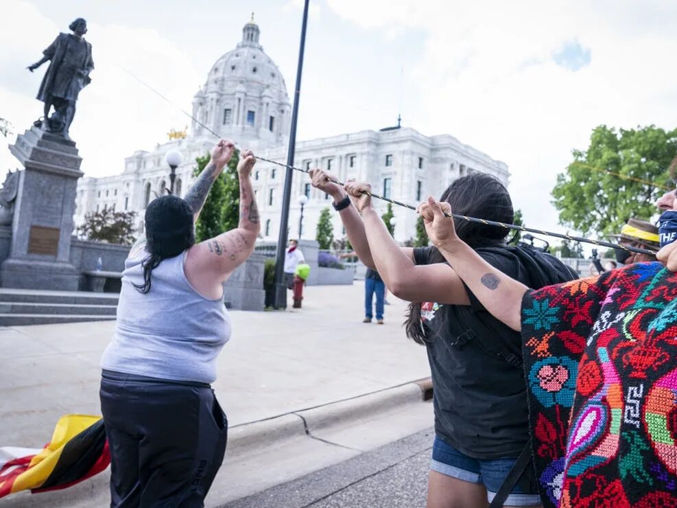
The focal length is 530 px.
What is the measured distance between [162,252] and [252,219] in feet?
2.03

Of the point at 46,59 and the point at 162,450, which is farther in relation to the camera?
the point at 46,59

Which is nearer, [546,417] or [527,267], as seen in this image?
[546,417]

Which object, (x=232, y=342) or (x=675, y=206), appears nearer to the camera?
(x=675, y=206)

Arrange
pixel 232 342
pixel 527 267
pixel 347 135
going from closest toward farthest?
pixel 527 267 → pixel 232 342 → pixel 347 135

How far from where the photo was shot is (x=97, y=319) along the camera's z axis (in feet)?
33.9

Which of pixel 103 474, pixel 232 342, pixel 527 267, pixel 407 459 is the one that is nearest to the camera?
pixel 527 267

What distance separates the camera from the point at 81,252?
1347 cm

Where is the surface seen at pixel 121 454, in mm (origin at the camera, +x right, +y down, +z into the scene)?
(-974, 902, 2418)

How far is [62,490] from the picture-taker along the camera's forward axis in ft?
10.9

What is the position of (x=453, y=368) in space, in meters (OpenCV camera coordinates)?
(0.45, 0.45, 2.07)

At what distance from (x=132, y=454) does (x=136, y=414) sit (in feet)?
0.66

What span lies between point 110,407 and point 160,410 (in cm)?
26

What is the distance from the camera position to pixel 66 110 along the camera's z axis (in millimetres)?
12821

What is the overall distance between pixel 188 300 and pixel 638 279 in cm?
185

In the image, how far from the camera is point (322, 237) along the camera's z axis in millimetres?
62241

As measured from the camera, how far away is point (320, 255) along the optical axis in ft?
108

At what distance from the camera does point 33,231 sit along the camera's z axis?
12.2 meters

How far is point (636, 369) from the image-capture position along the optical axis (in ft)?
4.13

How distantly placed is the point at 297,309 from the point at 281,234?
2.21 m

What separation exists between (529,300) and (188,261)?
1.57 meters

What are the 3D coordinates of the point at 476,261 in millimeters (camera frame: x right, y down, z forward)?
(471, 24, 1811)

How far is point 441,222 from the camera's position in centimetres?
186
